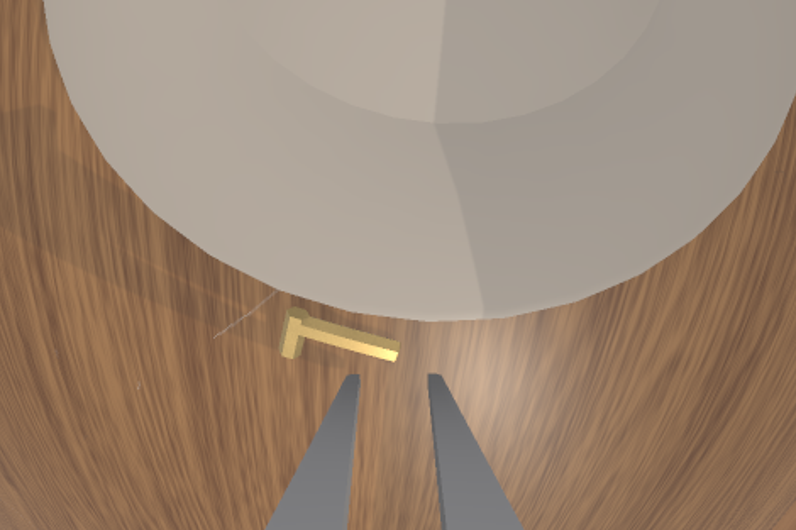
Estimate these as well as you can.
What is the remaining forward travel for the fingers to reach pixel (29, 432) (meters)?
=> about 0.010 m
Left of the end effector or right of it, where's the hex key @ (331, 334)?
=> left
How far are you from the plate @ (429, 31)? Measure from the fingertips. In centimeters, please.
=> about 10.0 cm
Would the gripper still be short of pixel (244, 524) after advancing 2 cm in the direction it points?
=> no
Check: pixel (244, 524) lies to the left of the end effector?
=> yes
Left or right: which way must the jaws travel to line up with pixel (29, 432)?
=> left
